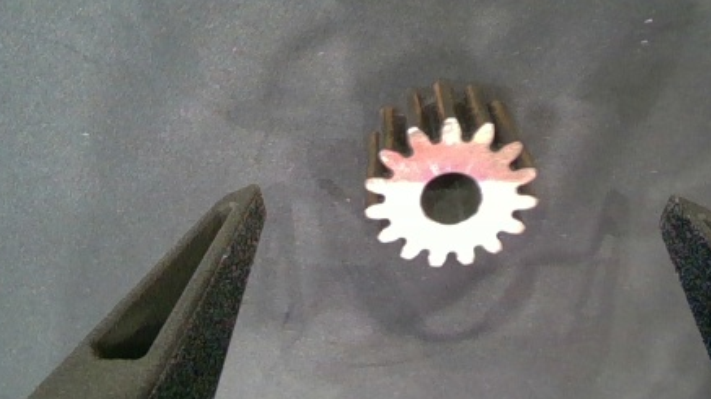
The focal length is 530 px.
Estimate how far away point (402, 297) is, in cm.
17.7
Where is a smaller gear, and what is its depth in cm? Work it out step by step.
Location: (449, 160)
Endpoints: (368, 216), (517, 142)
Span in the image = √((517 − 368)² + (216 − 142)²) = 166 px
True span ≈ 3.9 cm
Distance = focal length × true span ÷ span in the image = 530 × 3.9 ÷ 166 = 12.5 cm
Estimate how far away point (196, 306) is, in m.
0.085
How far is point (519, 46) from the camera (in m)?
0.130
